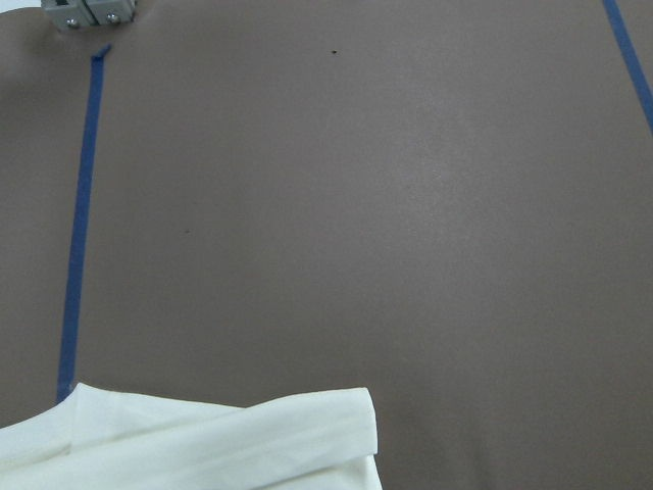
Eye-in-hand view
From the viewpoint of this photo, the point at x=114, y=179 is 33 cm away.
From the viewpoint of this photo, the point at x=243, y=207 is 32 cm away.
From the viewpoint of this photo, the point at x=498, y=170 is 32 cm away.
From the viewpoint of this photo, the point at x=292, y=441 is 26 cm away.
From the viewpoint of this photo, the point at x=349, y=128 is 34 cm away.
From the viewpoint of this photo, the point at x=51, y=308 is 30 cm away.
